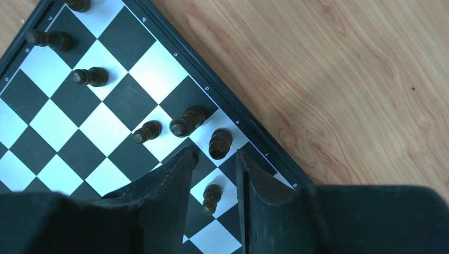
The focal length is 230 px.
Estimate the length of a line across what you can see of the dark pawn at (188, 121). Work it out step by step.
Actual span: about 1.3 cm
Edges: (182, 114), (194, 129)
Span in pixels = sqrt((194 - 182)^2 + (129 - 114)^2) = 19 px
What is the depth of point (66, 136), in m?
0.204
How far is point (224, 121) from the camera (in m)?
0.182
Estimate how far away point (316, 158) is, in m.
0.200
